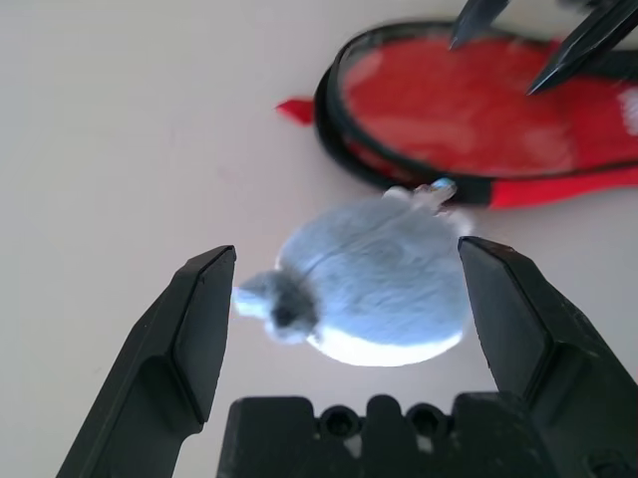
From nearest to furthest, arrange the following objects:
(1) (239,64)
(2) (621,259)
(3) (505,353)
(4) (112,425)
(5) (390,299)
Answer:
(4) (112,425) < (3) (505,353) < (5) (390,299) < (2) (621,259) < (1) (239,64)

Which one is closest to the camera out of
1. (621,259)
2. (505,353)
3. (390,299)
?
(505,353)

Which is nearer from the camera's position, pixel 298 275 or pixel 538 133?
pixel 298 275

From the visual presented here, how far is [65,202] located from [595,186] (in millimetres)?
321

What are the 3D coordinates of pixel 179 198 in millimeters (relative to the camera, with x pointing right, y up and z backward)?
(-88, 27, -247)

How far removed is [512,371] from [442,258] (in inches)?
2.77

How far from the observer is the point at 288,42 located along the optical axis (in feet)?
1.095

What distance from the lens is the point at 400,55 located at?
303 mm

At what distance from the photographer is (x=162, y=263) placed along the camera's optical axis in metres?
0.224

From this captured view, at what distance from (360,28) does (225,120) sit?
6.15 inches

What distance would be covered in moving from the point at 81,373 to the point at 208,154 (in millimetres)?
151

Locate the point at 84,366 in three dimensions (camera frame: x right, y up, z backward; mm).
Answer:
(-117, -62, -193)

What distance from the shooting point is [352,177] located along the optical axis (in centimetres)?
25.3

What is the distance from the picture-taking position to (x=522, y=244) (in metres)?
0.225

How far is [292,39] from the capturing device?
0.336 m

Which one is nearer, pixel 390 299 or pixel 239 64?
pixel 390 299

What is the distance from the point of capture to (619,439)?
0.062 meters

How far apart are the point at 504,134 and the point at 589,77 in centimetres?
8.1

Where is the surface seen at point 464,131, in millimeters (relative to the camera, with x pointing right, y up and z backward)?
(94, 72, -257)

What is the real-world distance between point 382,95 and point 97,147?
0.202 metres

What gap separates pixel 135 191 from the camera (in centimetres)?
25.1

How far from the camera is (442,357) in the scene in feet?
0.630

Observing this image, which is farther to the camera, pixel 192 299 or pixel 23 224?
pixel 23 224
